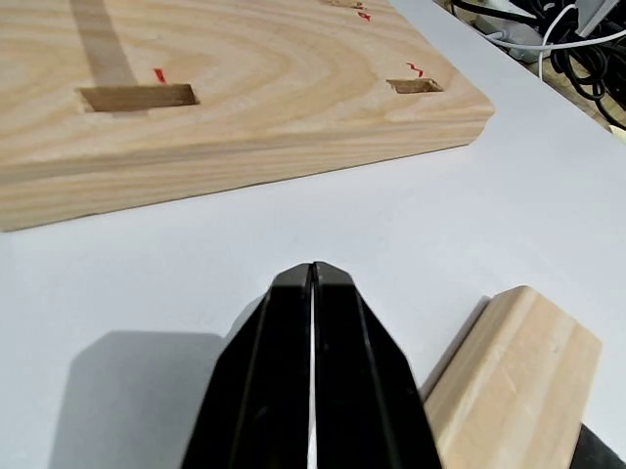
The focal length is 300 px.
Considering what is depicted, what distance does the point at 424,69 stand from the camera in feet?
0.585

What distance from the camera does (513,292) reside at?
11.5 centimetres

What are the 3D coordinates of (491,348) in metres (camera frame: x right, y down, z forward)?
(0.059, 0.032, 0.098)

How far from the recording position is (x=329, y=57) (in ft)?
0.498

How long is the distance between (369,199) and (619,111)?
0.440m

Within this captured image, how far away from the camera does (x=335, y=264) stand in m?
0.121

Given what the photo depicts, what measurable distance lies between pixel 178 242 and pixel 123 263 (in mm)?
18

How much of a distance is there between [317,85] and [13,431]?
0.512 ft

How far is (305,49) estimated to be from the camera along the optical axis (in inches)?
5.85

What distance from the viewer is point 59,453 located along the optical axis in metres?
0.071

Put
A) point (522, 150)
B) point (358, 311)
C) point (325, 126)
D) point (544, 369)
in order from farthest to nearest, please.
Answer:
1. point (522, 150)
2. point (325, 126)
3. point (544, 369)
4. point (358, 311)

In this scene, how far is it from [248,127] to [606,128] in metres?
0.404

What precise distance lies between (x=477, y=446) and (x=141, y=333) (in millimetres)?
101

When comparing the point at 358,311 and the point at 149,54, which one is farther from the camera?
the point at 149,54

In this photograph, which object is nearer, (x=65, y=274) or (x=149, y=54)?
(x=65, y=274)

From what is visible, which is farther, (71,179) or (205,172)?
(205,172)

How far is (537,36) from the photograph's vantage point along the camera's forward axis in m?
0.319

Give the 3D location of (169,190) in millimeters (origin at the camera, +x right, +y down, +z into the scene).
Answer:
(-53, -23, 110)

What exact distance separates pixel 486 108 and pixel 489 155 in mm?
32

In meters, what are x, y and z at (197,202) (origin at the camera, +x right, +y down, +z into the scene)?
(-0.046, -0.019, 0.118)

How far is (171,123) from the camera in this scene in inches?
3.94

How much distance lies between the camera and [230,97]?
0.375 feet

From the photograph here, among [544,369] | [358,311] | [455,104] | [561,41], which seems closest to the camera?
[358,311]
